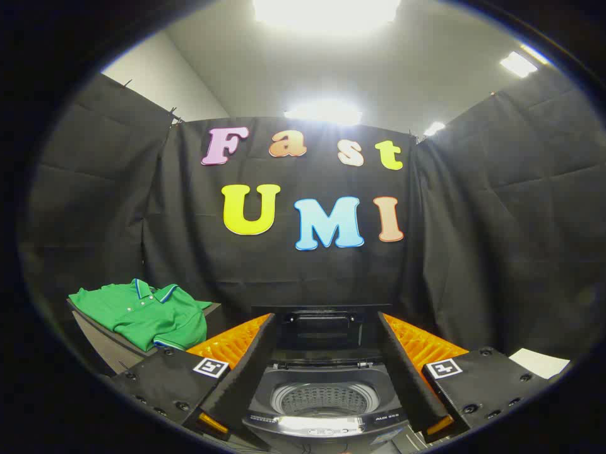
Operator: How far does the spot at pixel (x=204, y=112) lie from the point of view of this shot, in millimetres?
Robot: 1887 millimetres.
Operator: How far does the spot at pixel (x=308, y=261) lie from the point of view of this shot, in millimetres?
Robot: 1034 millimetres.
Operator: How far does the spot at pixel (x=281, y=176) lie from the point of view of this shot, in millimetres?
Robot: 1154 millimetres.
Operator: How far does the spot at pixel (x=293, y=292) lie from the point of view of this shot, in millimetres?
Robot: 997 millimetres.
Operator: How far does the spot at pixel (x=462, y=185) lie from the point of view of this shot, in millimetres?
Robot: 818 millimetres.
